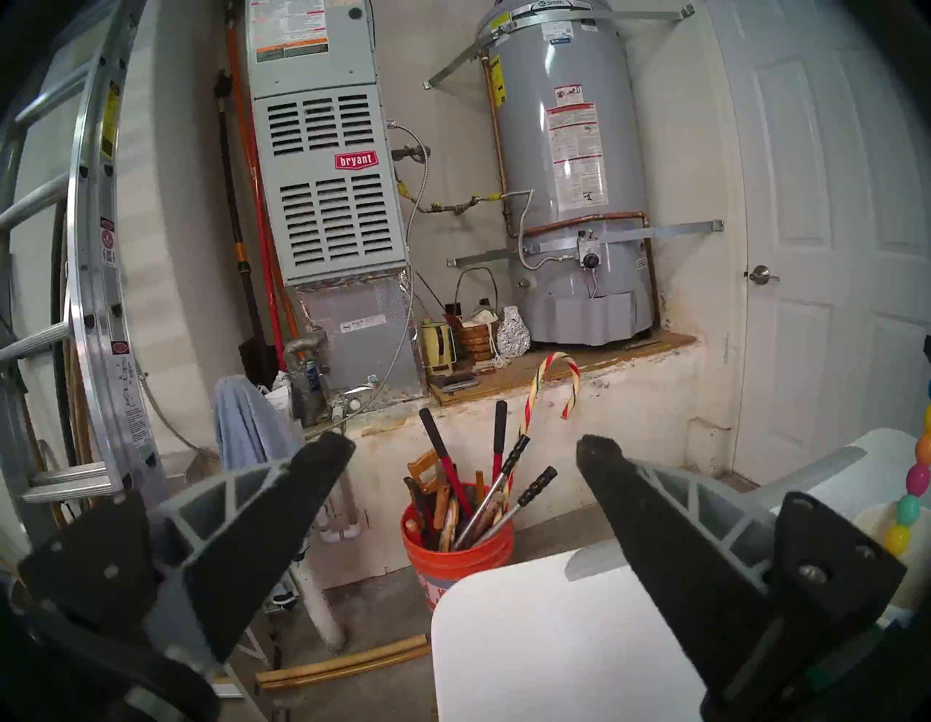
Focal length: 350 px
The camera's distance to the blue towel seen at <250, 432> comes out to 70.0 cm.
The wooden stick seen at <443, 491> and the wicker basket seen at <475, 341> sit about 62.8 cm from each other.
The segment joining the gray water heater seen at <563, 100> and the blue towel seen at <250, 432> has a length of 145.7 cm.
